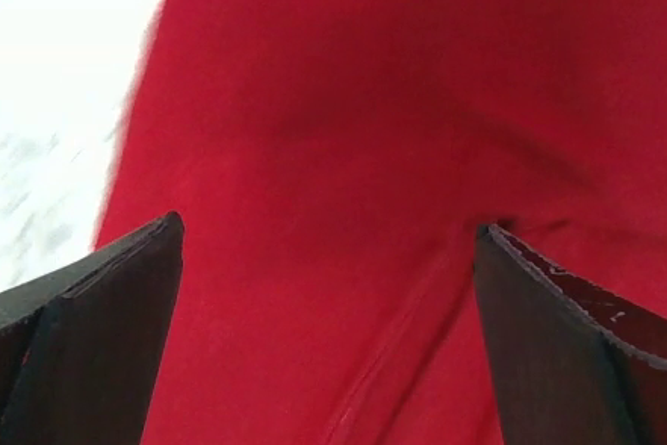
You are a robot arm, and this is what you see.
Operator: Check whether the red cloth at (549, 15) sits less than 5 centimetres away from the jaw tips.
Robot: No
